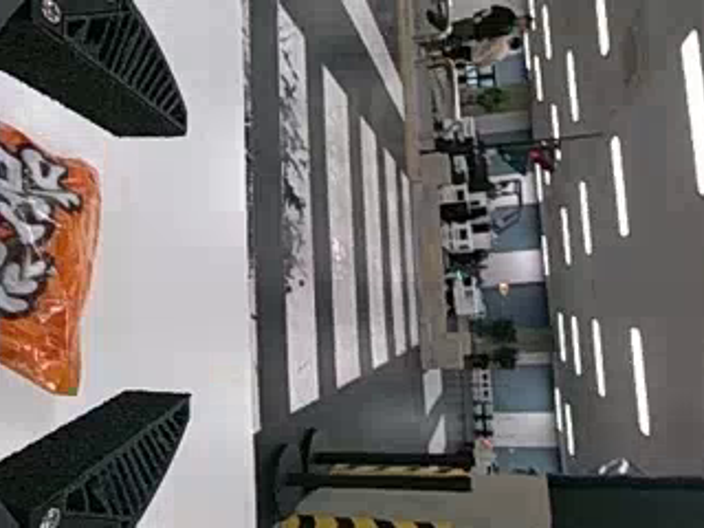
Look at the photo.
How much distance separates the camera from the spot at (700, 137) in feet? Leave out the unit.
11.8
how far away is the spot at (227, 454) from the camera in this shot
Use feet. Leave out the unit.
1.8
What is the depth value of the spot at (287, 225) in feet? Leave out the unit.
8.5
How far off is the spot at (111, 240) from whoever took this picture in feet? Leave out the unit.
1.4
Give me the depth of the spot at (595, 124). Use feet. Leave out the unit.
23.1
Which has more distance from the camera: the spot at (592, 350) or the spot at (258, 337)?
spot at (592, 350)
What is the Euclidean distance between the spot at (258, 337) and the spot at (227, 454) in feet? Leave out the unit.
5.5
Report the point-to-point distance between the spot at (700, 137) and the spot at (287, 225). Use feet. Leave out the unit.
10.8
